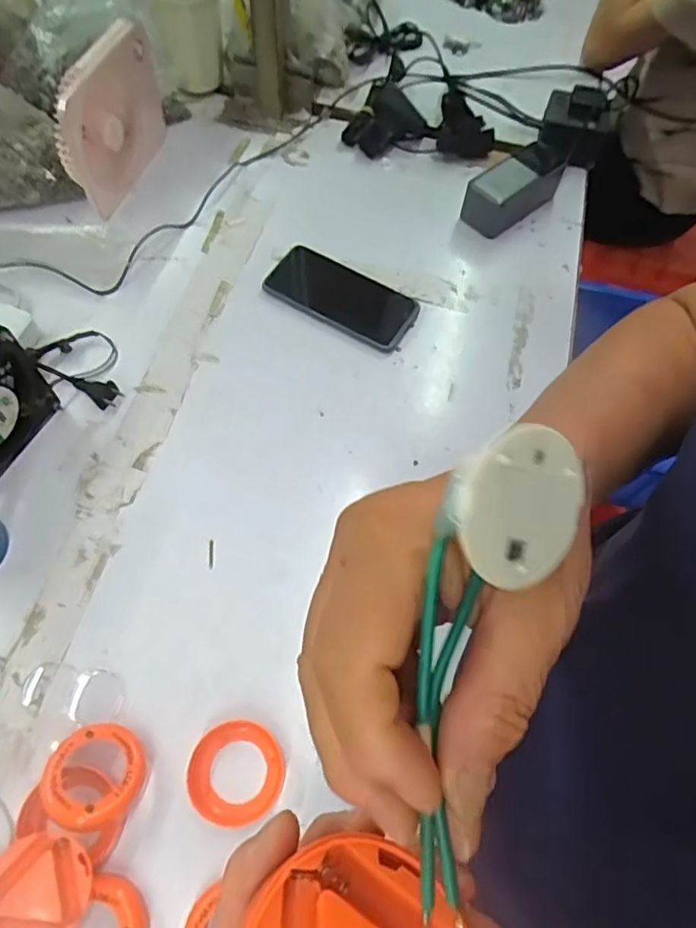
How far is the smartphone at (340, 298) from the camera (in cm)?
62.9
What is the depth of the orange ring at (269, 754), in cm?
42.5
